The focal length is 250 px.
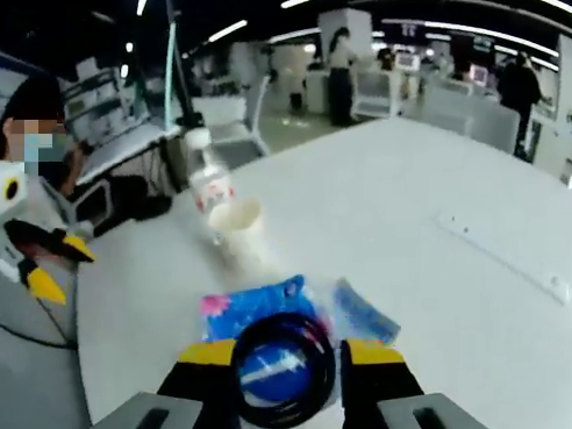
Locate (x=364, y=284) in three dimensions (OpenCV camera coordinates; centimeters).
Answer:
(9.6, 8.4, 28.1)

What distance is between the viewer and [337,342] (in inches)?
8.46

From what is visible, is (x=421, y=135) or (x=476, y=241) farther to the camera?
(x=421, y=135)

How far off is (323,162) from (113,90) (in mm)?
4111

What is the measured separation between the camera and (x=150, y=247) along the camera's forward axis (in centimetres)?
39.0

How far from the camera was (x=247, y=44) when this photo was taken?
3.90 meters

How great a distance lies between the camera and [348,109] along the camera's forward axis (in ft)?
9.93

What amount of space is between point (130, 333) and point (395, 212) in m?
0.44

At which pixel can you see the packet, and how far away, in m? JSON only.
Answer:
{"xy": [259, 308], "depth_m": 0.252}

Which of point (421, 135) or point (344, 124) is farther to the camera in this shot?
point (344, 124)

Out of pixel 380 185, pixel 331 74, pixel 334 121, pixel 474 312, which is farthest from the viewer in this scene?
pixel 334 121

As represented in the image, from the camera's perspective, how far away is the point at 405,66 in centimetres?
251.4

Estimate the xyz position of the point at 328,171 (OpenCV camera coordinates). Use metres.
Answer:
(0.094, -0.096, 0.538)

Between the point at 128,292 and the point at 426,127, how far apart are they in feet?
3.37

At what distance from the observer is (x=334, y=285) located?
0.939 ft

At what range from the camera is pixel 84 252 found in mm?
217

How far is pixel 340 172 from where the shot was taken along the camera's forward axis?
527 mm

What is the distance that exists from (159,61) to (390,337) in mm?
639

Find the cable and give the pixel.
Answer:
(284, 367)
